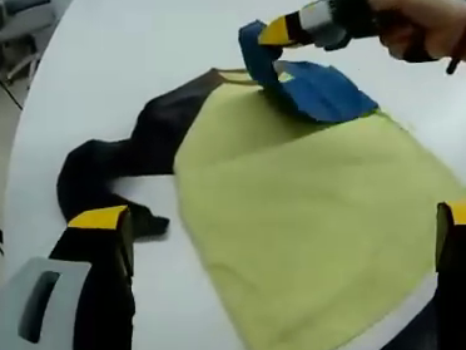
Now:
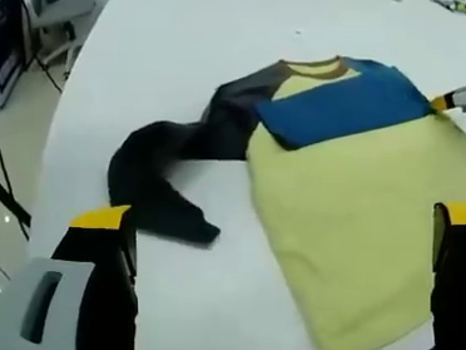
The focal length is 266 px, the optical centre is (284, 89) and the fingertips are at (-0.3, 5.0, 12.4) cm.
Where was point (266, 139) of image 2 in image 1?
[194, 152]
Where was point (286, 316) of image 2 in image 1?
[220, 329]
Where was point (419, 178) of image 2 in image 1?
[358, 181]
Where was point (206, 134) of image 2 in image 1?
[135, 150]
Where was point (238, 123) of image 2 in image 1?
[166, 137]
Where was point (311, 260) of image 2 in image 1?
[241, 271]
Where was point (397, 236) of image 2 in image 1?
[334, 241]
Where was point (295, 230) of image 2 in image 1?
[223, 242]
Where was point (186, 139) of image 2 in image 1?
[114, 157]
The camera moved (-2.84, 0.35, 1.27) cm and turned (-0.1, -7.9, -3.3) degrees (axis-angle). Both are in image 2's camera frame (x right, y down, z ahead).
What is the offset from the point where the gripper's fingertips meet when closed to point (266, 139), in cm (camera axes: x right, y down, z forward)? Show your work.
In image 1: (194, 152)
Lens distortion: too large to triangulate
Depth ~ 31.9 cm
Right of the camera = (x - centre x) * depth / focal length = (266 - 284) * 31.9 / 266 = -2.2 cm
Down from the camera = (y - centre y) * depth / focal length = (139 - 89) * 31.9 / 266 = 6.0 cm
From the fingertips = (right, down, depth) - fingertips = (-2.2, 6.0, 31.9) - (-0.3, 5.0, 12.4) = (-1.9, 1.0, 19.5) cm
Would closing now pinch that exact spot? no
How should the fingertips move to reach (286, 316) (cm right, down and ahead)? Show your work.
In image 1: (220, 329)
Lens distortion: too large to triangulate
Depth ~ 15.9 cm
Right of the camera ~ 0.1 cm
Down from the camera ~ 18.6 cm
From the fingertips = (right, down, depth) - fingertips = (0.1, 18.6, 15.9) - (-0.3, 5.0, 12.4) = (0.4, 13.6, 3.5) cm
Would closing now pinch that exact spot? no
